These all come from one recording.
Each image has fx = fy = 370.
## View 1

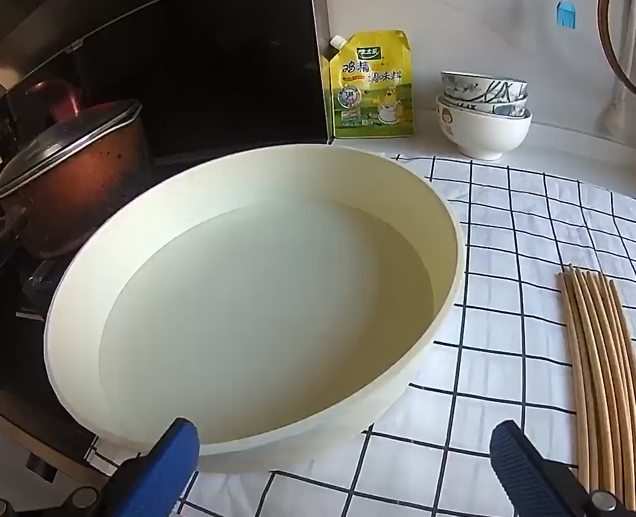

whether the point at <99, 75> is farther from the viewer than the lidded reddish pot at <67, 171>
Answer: yep
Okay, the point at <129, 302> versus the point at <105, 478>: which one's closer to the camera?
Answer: the point at <105, 478>
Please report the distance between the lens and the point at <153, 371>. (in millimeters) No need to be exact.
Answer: about 223mm
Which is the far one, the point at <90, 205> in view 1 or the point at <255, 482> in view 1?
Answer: the point at <90, 205> in view 1
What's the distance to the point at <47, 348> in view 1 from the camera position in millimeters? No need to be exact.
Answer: about 173mm
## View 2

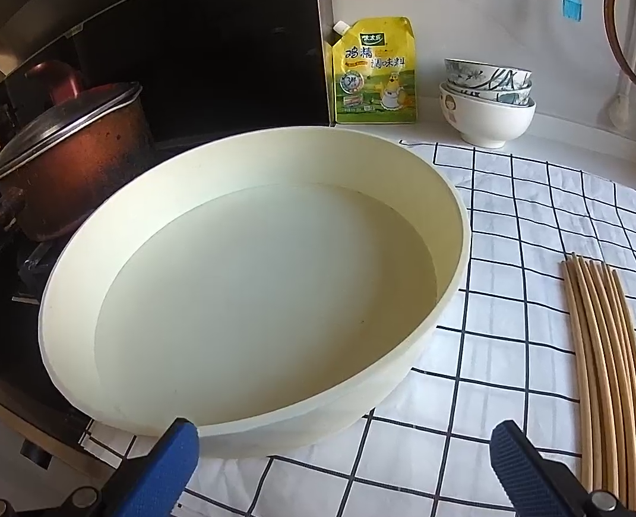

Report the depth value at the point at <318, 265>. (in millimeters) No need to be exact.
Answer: about 261mm
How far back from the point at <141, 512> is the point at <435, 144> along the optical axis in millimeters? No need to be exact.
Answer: about 357mm
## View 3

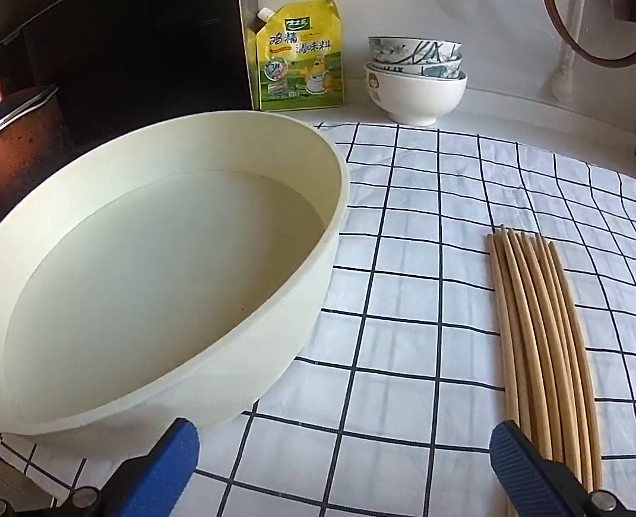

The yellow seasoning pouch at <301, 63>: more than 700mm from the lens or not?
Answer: nope
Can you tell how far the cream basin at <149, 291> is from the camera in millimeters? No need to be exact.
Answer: about 220mm
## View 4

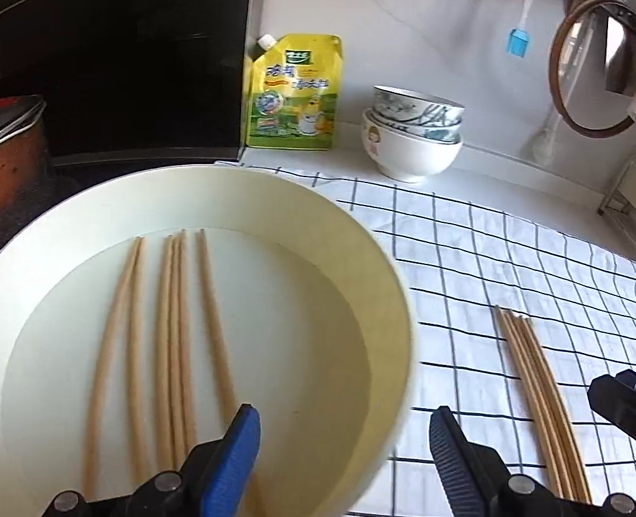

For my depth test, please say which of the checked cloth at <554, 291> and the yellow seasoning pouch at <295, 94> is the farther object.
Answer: the yellow seasoning pouch
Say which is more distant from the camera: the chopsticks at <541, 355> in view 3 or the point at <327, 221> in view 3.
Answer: the point at <327, 221> in view 3
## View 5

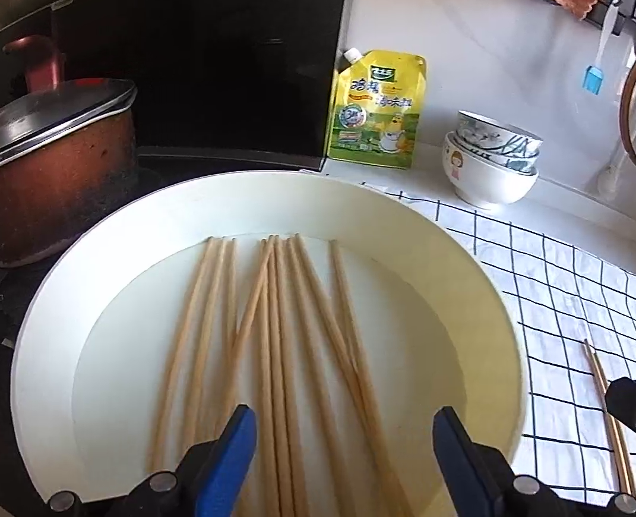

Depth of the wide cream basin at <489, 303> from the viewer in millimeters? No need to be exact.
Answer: about 207mm
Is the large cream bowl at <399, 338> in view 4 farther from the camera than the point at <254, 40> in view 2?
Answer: nope
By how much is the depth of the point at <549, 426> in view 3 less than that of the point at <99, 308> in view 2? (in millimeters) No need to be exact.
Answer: 110mm
